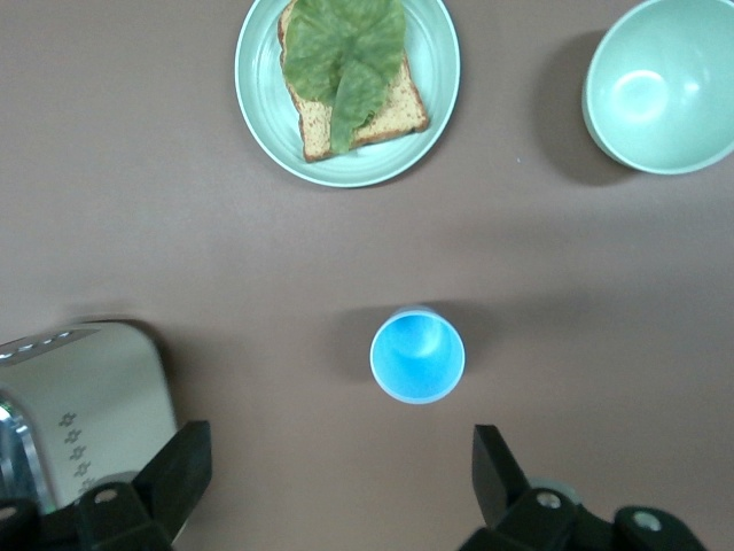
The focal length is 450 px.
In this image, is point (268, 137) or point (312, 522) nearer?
point (268, 137)

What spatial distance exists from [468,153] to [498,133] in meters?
0.03

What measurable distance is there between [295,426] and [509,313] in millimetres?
250

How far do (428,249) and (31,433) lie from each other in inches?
13.44

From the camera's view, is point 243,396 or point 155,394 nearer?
point 155,394

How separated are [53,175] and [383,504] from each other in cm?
48.3

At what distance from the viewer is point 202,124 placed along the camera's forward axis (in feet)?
1.40

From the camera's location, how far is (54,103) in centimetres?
43.5

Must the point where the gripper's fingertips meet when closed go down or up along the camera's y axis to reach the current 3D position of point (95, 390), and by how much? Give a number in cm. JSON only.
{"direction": "down", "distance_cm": 2.7}

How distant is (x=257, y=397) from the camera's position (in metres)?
0.47

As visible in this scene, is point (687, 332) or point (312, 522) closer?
point (687, 332)

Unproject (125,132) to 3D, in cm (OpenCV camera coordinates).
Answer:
(-24.1, -14.6, 43.4)

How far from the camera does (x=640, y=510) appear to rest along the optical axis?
99mm

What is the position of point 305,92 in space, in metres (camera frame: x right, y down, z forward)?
(-0.057, -0.163, 0.385)

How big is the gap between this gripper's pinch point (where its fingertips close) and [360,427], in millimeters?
313

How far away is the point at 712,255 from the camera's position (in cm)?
41.1

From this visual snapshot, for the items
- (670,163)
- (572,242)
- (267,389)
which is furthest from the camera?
(267,389)

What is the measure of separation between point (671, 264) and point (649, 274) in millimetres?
21

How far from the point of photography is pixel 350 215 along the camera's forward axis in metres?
0.43

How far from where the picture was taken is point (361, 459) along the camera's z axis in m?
0.47

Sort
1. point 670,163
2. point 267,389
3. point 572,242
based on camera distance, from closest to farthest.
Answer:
point 670,163 < point 572,242 < point 267,389

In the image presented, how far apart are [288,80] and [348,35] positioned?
0.06m

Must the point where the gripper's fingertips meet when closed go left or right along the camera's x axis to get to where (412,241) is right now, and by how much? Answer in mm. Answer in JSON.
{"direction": "right", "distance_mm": 51}

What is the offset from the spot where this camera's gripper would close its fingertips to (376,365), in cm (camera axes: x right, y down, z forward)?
(1.6, 1.0, 21.6)

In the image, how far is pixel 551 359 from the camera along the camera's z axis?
17.23 inches

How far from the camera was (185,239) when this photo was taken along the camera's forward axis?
17.59 inches

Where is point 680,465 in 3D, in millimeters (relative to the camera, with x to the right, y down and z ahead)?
(312, 186, 443)
